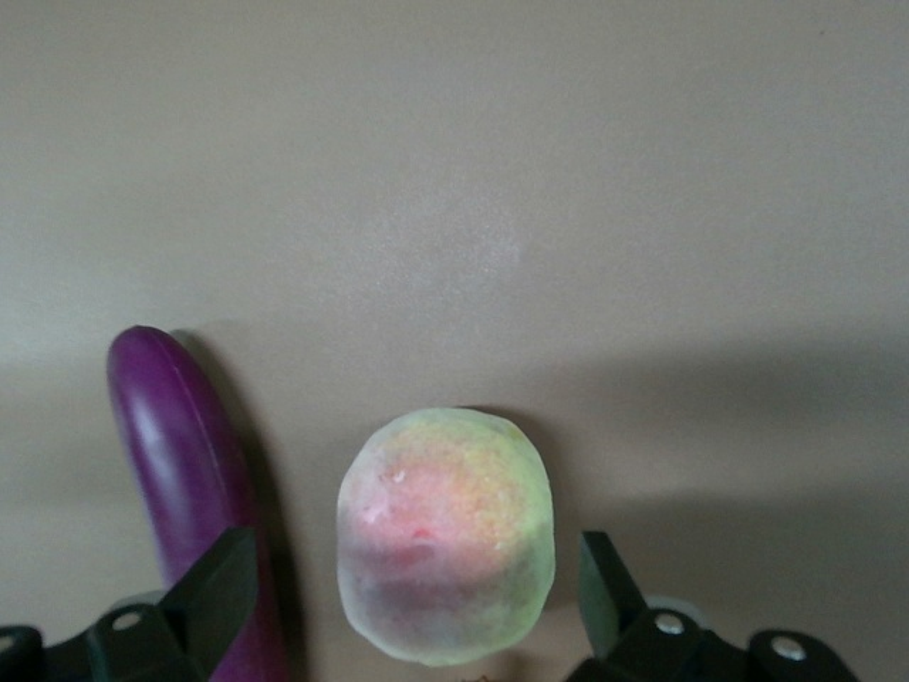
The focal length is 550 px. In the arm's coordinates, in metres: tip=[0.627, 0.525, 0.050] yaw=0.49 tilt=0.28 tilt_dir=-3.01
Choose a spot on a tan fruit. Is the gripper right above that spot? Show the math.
Tan fruit: at (445, 534)
Spot straight below the gripper: (421, 543)
Offset right in the picture ≈ 0.010 m
Offset up in the picture ≈ 0.006 m
Picture right, in the arm's axes = (cos(yaw), sin(yaw)) = (cos(0.49), sin(0.49)) = (0.882, 0.471)
Picture up, in the arm's axes = (-sin(yaw), cos(yaw)) = (-0.471, 0.882)
Move = offset right · picture right + offset up · picture up = 0.010 · (0.882, 0.471) + 0.006 · (-0.471, 0.882) = (0.006, 0.010) m
New position = tip + move = (0.627, 0.525) + (0.006, 0.010) = (0.633, 0.535) m
Length of the move = √(0.006² + 0.010²) = 0.012 m
Lined up (within 0.02 m)? 0.012 < 0.02, so yes
